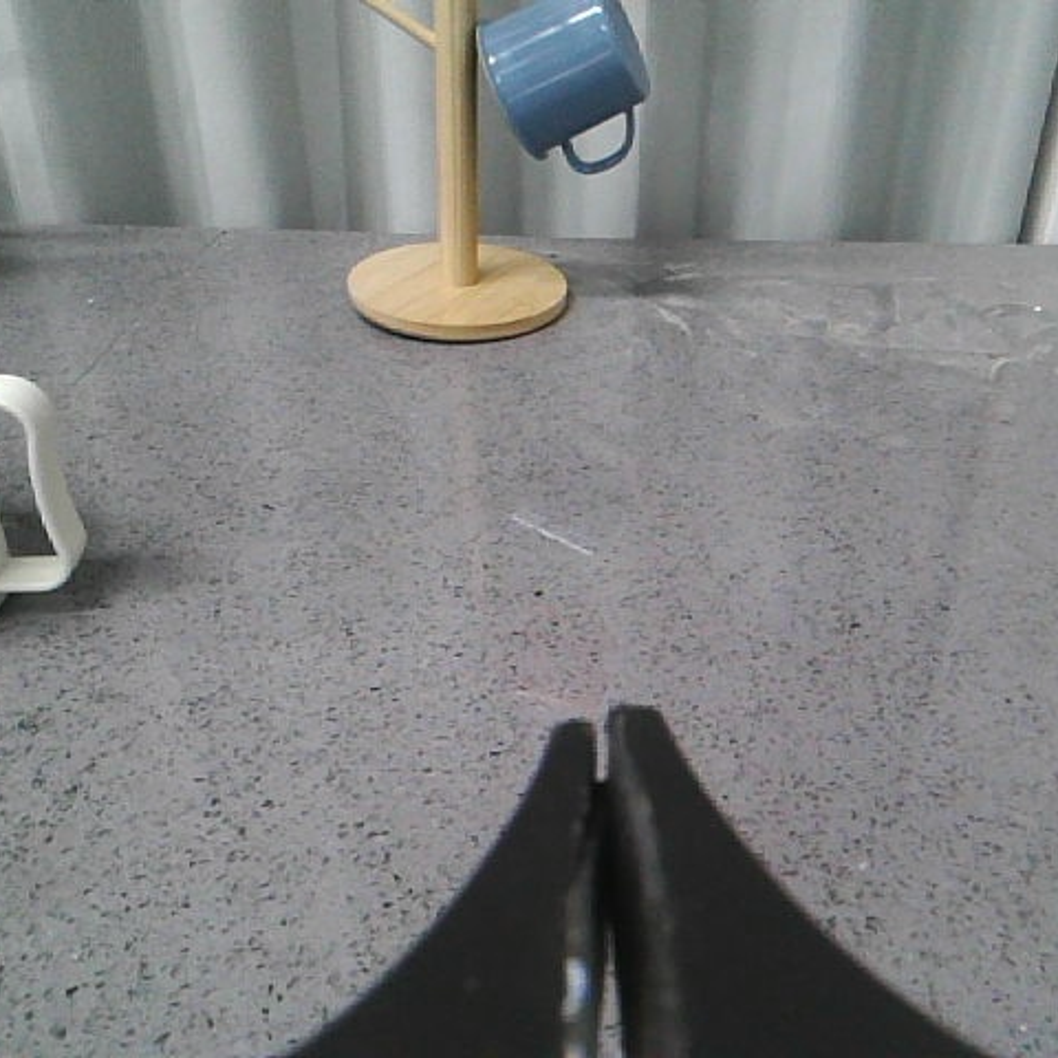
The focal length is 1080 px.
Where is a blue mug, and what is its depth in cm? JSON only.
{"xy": [563, 60], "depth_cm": 52.7}
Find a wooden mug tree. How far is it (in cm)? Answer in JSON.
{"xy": [455, 287], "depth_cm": 61.7}
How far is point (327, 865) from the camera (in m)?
0.290
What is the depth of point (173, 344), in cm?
57.1
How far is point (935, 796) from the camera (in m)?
0.316
